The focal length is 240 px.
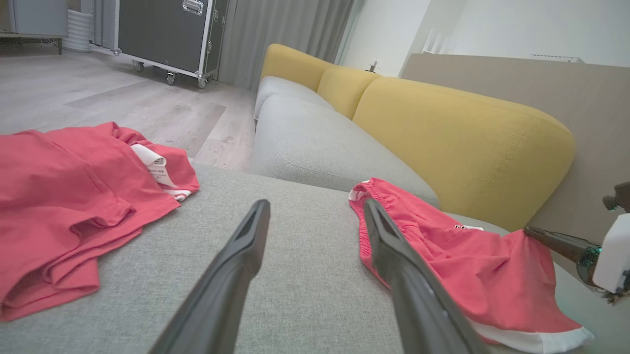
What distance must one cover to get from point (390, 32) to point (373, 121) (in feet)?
3.857

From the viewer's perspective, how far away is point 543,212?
2.589ft

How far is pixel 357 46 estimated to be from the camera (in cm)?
266.9

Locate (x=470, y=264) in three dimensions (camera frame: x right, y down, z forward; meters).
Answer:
(0.161, 0.079, 0.247)

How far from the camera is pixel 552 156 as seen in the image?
66.7 cm

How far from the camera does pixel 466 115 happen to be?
0.798 metres

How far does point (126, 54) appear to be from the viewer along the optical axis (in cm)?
197.2

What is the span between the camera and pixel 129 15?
184.4 centimetres

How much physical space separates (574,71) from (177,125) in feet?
5.977

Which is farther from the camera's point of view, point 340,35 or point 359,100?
point 340,35

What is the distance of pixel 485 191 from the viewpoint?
2.317 feet

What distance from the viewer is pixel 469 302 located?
0.706 feet

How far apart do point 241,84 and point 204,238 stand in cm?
347.8

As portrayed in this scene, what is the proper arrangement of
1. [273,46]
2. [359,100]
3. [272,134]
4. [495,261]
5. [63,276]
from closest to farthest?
[63,276] → [495,261] → [272,134] → [359,100] → [273,46]

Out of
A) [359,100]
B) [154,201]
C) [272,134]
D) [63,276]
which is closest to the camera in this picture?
[63,276]

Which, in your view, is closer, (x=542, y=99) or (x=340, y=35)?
(x=542, y=99)

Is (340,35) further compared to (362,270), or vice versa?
(340,35)

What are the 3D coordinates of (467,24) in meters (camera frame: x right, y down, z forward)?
(1.035, -1.122, 1.590)

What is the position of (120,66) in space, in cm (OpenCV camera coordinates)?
(-183.4, -115.1, 217.7)

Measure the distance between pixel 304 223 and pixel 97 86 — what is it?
2.033 meters

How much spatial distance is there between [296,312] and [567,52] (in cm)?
159.0

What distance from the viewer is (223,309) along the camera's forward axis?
0.062 m

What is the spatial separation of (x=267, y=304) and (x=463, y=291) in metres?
0.183
